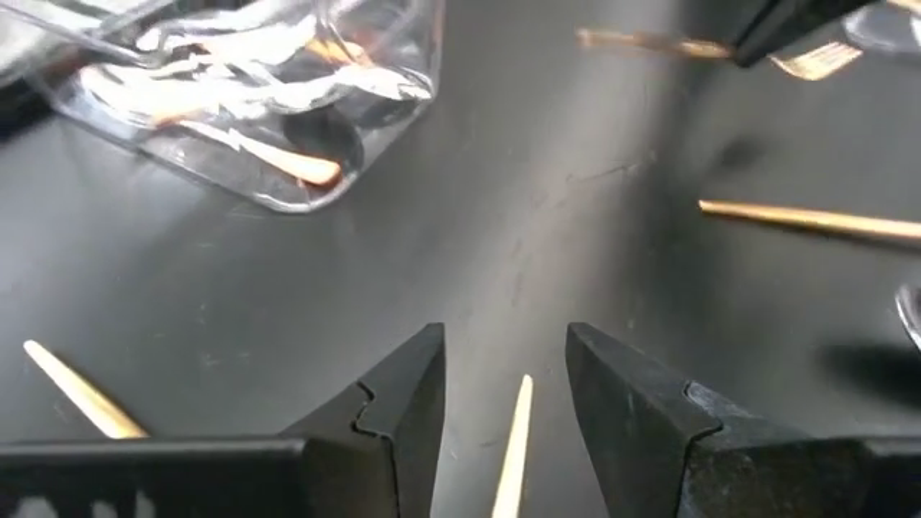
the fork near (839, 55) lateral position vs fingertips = 0.261 metres to the right
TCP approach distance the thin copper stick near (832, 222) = 0.139 metres
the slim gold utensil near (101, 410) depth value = 0.180 metres
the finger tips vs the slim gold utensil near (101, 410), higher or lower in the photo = Higher
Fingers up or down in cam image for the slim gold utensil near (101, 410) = Down
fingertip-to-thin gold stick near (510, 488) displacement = 0.006 metres to the right, 0.076 metres down, 0.031 metres forward
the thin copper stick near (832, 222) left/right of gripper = Right
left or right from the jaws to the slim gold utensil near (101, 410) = Left
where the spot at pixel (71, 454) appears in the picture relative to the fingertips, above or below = Below
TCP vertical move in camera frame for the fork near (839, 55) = Up
